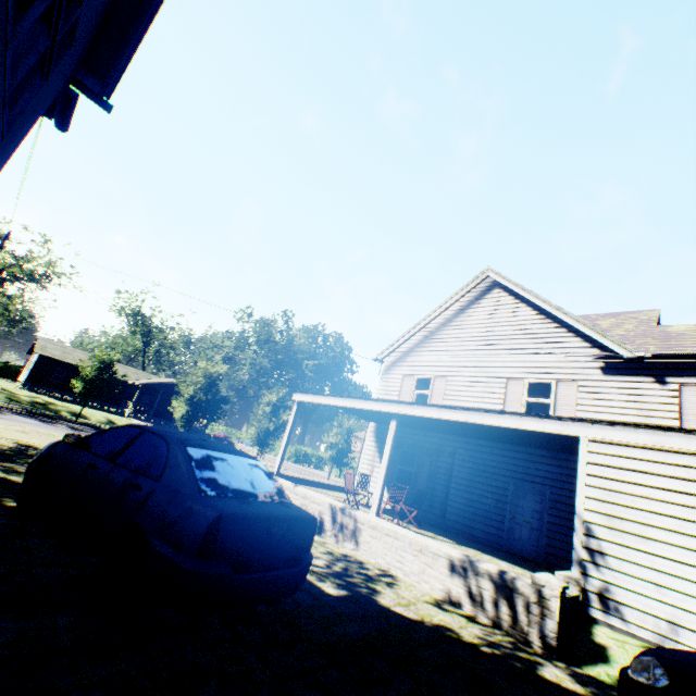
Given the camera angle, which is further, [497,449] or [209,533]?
[497,449]

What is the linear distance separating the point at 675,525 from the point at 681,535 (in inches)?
5.8

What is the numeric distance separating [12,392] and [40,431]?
20199 millimetres

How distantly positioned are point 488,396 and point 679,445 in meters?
7.91

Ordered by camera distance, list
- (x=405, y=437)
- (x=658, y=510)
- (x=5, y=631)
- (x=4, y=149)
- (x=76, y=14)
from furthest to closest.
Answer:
(x=405, y=437) > (x=658, y=510) > (x=4, y=149) > (x=76, y=14) > (x=5, y=631)

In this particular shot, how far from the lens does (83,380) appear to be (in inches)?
1113

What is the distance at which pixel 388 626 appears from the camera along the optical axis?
458cm

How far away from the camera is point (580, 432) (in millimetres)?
7266

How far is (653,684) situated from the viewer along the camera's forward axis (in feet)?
10.3

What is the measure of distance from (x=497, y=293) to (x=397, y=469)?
9134 millimetres

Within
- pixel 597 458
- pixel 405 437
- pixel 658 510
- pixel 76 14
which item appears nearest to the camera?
pixel 76 14

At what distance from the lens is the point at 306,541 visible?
13.6ft

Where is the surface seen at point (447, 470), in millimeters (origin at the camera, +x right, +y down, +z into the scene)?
(4008, 4927, 14016)

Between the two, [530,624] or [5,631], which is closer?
[5,631]

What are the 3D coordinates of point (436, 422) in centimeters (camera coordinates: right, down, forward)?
(322, 271, 1265)

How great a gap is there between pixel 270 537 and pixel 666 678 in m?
3.78

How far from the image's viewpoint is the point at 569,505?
11.0m

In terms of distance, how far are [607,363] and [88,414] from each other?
135ft

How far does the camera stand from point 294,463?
61.2 metres

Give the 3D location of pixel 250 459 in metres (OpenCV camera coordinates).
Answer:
(-1.33, 1.53, 4.76)

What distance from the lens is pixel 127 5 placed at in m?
6.32

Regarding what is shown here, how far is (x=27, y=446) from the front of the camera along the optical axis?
930 centimetres

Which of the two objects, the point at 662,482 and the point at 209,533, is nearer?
the point at 209,533
